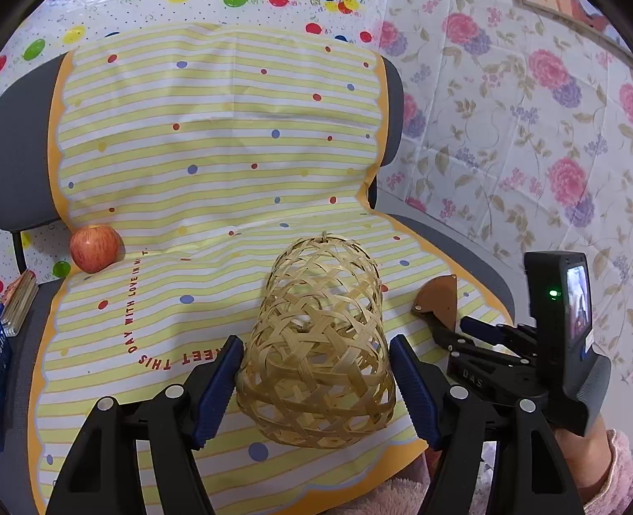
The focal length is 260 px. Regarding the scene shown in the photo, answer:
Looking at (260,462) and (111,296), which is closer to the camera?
(260,462)

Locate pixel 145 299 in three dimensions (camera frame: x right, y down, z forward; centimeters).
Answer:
(-18.3, 4.2, 23.1)

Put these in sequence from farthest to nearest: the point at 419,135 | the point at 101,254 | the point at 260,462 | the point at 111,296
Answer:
1. the point at 419,135
2. the point at 101,254
3. the point at 111,296
4. the point at 260,462

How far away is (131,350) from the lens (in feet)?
0.578

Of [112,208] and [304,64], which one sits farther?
[304,64]

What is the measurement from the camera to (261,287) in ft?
0.879

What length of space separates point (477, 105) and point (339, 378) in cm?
69.2

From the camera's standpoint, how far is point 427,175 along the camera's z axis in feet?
2.134

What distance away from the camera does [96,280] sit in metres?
0.247

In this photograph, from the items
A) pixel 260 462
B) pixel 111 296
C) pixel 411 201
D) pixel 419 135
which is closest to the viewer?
pixel 260 462

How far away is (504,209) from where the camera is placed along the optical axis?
503 millimetres

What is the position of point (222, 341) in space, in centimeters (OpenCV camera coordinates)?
(-7.9, 7.0, 19.9)

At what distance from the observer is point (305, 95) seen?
0.358m

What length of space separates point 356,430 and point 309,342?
0.042 metres

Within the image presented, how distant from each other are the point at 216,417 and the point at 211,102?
0.360 metres

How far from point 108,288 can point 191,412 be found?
278 millimetres

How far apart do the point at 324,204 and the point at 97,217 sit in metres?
0.400

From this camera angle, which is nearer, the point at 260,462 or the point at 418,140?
the point at 260,462

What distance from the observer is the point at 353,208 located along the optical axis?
1.664ft

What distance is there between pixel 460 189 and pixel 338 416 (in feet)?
2.193

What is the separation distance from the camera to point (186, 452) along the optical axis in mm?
47

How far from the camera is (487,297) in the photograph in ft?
1.007

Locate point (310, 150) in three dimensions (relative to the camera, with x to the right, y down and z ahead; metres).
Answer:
(-0.011, -0.179, 0.408)
